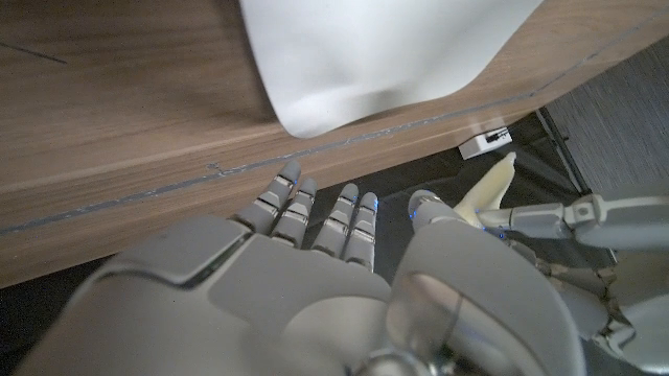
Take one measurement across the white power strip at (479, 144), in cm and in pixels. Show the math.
True size ≈ 15.7 cm
Endpoints: (460, 151), (509, 134)
Size in the image = √((509 - 460)² + (151 - 134)²) = 52 px
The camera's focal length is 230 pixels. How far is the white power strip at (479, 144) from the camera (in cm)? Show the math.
Depth = focal length · true size / size in the image = 230 · 15.7 / 52 = 69.4 cm
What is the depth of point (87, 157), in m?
0.183
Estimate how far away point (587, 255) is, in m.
0.740
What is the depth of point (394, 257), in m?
0.610
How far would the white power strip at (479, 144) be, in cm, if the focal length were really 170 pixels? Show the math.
Depth = focal length · true size / size in the image = 170 · 15.7 / 52 = 51.3 cm
